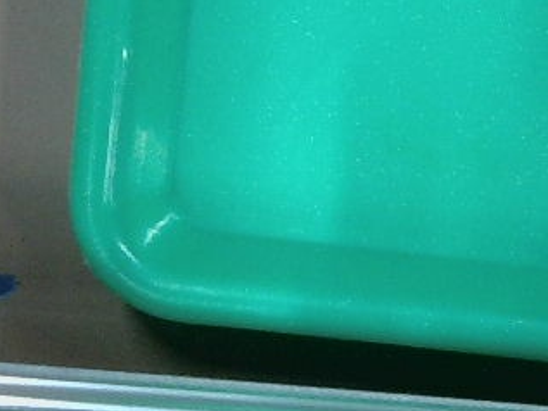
- how far is pixel <367, 296> from pixel <393, 171> in real life
Roughly is fine.
- 4 centimeters
- how far between pixel <282, 147> and pixel <415, 92>
Roughly is fine.
- 4 centimeters
- Judge whether pixel <344, 213> lies more than 9.6 centimeters away from the camera.
- yes
- Pixel <282, 147> is how far from the camera? Roughly is fine.
- 22 centimeters
- What depth would a depth sensor at the camera report for pixel <415, 92>? Roughly is fine.
- 22 centimeters
- How far apart are pixel <325, 63> and pixel <106, 273> in real space, point to point? Roughly is fine.
- 8 centimeters
- Would you say pixel <106, 273> sits under 11 centimeters away from the camera?
- no
